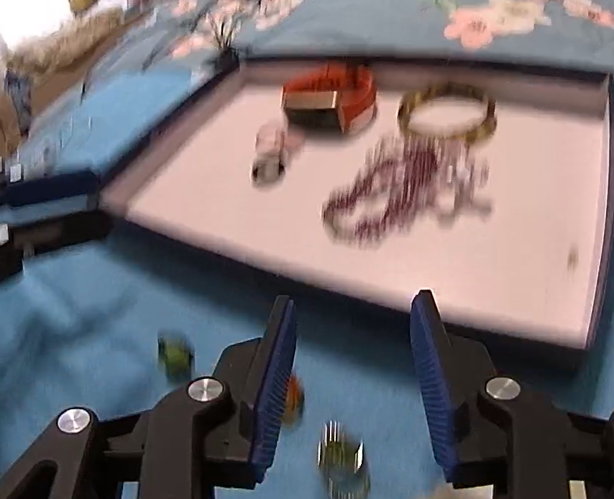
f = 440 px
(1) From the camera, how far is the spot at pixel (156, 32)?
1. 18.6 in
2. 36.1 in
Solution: 2. 36.1 in
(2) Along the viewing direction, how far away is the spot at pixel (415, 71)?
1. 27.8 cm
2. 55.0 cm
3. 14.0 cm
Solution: 1. 27.8 cm
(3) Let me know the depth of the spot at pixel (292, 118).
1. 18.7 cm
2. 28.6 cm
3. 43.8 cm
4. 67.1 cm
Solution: 2. 28.6 cm
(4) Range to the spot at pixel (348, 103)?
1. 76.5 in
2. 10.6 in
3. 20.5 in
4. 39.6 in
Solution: 2. 10.6 in
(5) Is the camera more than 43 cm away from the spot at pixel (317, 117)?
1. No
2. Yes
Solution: 1. No
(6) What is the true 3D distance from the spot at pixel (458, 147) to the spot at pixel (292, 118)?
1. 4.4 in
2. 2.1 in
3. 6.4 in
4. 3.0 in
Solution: 1. 4.4 in
